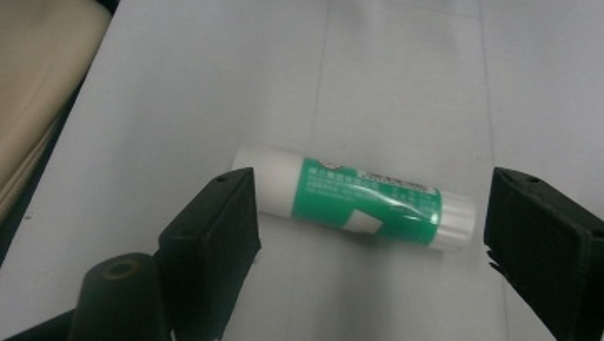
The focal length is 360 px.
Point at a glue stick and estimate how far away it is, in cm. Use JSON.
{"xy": [319, 193], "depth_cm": 13.7}
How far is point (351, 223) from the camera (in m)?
0.141
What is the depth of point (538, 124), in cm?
19.5
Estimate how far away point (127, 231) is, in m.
0.146
